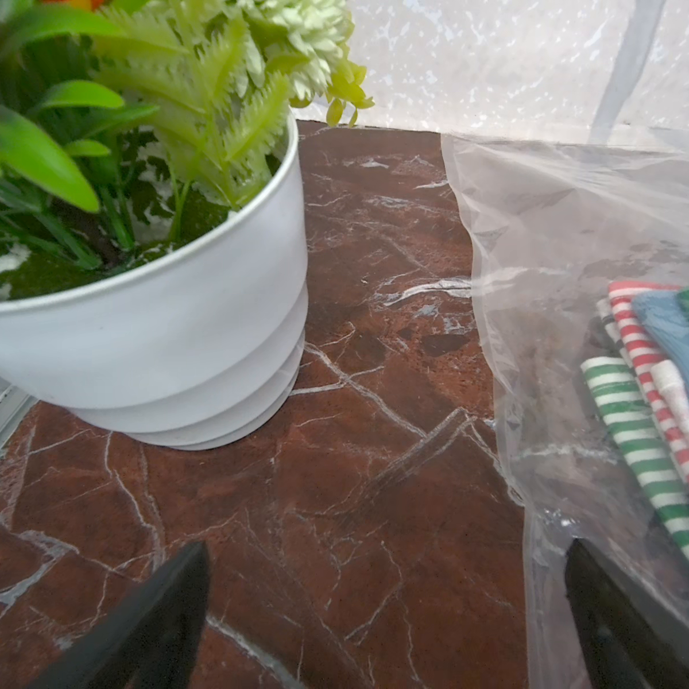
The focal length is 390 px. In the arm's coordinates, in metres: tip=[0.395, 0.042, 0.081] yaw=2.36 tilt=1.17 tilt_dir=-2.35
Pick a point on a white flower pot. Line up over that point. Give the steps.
White flower pot: at (164, 350)
Going straight down, the gripper lands at: (387, 608)
Gap right in the picture ≈ -0.063 m
Gap up in the picture ≈ 0.047 m
Picture right, in the arm's axes = (cos(yaw), sin(yaw)) = (cos(2.36), sin(2.36)) = (-0.710, 0.704)
Picture up, in the arm's axes = (-sin(yaw), cos(yaw)) = (-0.704, -0.710)
Move = gap right * picture right + gap up * picture up = -0.063 * (-0.710, 0.704) + 0.047 * (-0.704, -0.710) = (0.012, -0.078) m
New position = tip + move = (0.395, 0.042) + (0.012, -0.078) = (0.407, -0.036) m
Length of the move = sqrt(0.012^2 + (-0.078)^2) = 0.079 m
Lined up to begin with (within 0.02 m)? 0.079 >= 0.02, so no
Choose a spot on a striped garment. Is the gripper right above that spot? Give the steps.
Striped garment: at (627, 417)
Going straight down, the gripper lands at: (387, 608)
Gap right in the picture ≈ 0.113 m
Gap up in the picture ≈ 0.068 m
Picture right, in the arm's axes = (cos(yaw), sin(yaw)) = (cos(2.36), sin(2.36)) = (-0.710, 0.704)
Picture up, in the arm's axes = (-sin(yaw), cos(yaw)) = (-0.704, -0.710)
Move = gap right * picture right + gap up * picture up = 0.113 * (-0.710, 0.704) + 0.068 * (-0.704, -0.710) = (-0.128, 0.031) m
New position = tip + move = (0.395, 0.042) + (-0.128, 0.031) = (0.267, 0.073) m
Length of the move = sqrt((-0.128)^2 + 0.031^2) = 0.132 m
Lined up (within 0.02 m)? 0.132 >= 0.02, so no
